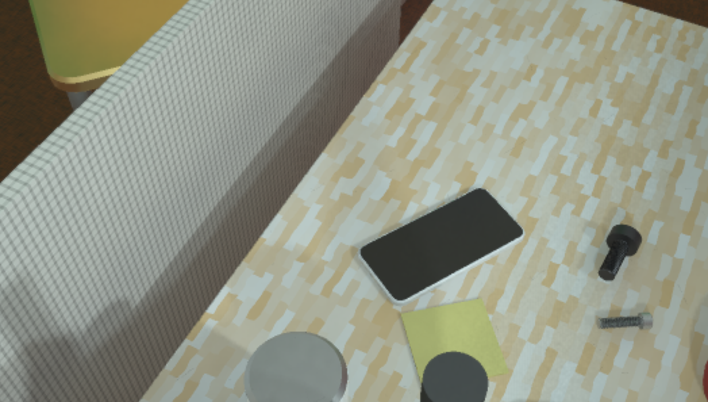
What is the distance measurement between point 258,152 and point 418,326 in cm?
32.8

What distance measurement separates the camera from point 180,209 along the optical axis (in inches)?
33.04

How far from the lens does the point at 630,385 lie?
0.699 m

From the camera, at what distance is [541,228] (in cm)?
80.6

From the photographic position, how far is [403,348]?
0.722 m

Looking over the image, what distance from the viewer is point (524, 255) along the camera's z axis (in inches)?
30.94

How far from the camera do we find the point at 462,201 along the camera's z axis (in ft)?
2.682

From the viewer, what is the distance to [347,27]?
1.068 metres

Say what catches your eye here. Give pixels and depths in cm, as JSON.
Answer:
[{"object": "bolt", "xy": [627, 321], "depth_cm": 72.7}]

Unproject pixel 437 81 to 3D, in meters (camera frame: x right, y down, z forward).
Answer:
(0.094, -0.135, 0.938)

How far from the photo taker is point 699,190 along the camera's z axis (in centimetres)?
83.7

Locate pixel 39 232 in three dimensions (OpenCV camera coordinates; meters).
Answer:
(-0.244, 0.024, 0.648)
